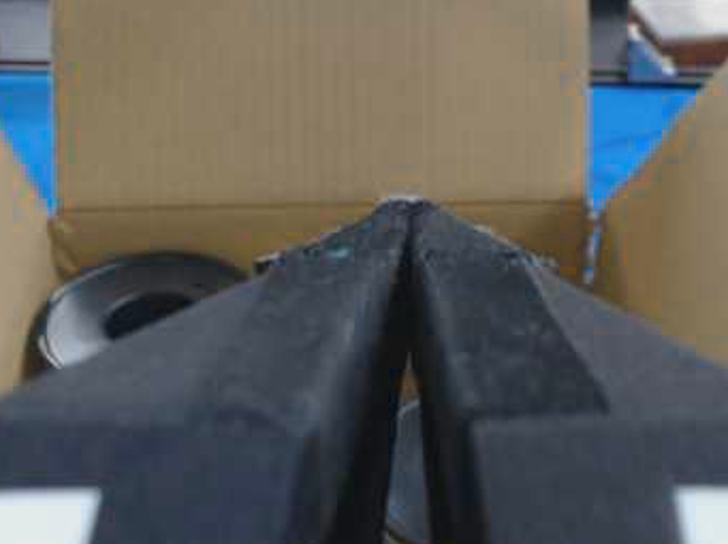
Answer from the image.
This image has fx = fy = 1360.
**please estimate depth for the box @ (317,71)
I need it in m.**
About 0.542 metres

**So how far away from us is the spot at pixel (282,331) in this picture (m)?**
About 0.100 metres

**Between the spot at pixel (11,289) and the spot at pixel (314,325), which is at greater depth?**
The spot at pixel (11,289)

